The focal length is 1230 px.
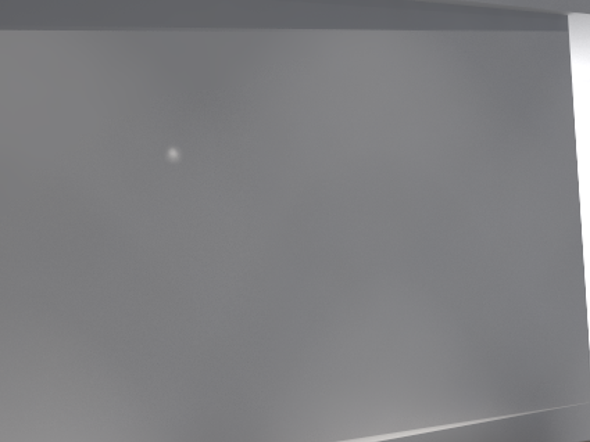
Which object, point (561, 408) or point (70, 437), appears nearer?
point (70, 437)

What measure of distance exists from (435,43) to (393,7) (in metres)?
0.15

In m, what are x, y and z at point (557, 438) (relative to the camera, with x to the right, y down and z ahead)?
(0.72, 0.60, 3.31)

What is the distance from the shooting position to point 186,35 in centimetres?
284

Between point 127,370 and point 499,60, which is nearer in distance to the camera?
point 127,370

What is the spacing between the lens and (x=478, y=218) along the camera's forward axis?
10.7 feet

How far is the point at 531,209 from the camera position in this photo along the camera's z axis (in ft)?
11.0

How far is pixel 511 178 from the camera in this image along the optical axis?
10.9ft

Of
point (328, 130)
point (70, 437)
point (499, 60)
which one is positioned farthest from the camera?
point (499, 60)

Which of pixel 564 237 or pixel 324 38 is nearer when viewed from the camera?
pixel 324 38

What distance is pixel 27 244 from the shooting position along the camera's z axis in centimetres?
261

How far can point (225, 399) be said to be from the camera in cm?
282

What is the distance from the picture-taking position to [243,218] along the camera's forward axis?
288cm

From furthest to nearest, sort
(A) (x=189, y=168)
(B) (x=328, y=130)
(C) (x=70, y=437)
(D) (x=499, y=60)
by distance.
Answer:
(D) (x=499, y=60) > (B) (x=328, y=130) > (A) (x=189, y=168) > (C) (x=70, y=437)

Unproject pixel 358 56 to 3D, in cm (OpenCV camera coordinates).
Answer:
(16, -41, 309)

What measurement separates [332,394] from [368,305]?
0.24 metres

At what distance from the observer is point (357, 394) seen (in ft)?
9.87

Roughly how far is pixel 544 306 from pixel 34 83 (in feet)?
4.98

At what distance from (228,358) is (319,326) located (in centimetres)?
26

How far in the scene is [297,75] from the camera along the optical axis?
2990 millimetres

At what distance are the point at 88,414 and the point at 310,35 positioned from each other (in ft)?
3.47

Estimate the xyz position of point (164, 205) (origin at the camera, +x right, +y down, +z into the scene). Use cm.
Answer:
(-29, -3, 278)

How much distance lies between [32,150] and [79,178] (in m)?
0.12
